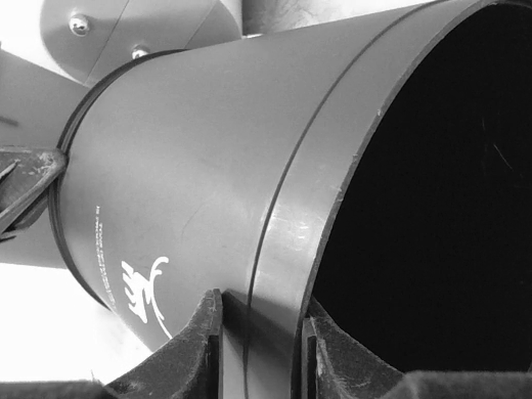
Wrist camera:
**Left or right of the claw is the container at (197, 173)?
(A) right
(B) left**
(B) left

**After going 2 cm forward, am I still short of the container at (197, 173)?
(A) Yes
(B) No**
(A) Yes

